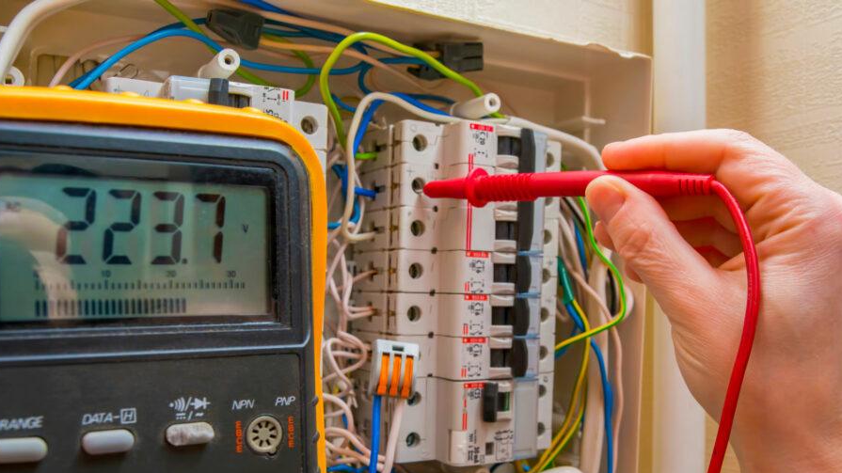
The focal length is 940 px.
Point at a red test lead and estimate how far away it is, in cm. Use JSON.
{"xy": [560, 185], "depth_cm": 34.0}
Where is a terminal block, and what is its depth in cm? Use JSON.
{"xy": [393, 368], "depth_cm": 36.4}
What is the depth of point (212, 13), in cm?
35.8
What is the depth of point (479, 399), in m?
0.39
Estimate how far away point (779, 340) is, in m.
0.30
